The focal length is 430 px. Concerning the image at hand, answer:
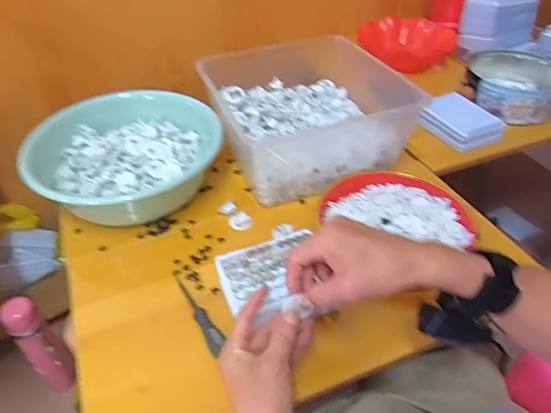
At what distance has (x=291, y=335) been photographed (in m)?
0.412

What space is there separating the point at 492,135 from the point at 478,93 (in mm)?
136

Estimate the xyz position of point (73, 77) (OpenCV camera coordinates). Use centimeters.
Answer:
(-48.9, -31.2, 101.6)

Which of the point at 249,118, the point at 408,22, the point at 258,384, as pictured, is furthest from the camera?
the point at 408,22

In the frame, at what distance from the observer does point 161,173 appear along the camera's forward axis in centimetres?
68.1

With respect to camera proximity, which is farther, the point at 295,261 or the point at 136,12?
the point at 136,12

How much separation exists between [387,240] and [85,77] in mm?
915

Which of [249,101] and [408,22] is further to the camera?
[408,22]

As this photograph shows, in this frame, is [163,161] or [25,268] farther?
[25,268]

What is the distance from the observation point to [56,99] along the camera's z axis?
102.3 cm

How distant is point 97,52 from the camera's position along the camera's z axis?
1010mm

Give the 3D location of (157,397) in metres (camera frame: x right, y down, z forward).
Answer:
(-0.127, 0.206, 0.458)

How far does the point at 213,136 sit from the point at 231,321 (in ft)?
1.064

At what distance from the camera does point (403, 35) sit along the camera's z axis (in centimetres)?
108.6

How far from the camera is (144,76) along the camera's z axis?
1070 millimetres

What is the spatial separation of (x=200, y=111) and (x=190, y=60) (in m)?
0.406

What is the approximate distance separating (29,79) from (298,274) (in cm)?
88.5

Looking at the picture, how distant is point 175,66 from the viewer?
1.072 meters

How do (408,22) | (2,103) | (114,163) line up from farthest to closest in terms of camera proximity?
(408,22) → (2,103) → (114,163)

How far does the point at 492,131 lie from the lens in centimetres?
79.2

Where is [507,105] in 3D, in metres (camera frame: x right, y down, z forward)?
(0.442, -0.192, 0.845)

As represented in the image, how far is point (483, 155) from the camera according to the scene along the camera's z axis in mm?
811

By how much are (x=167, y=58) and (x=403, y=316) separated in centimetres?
84.4
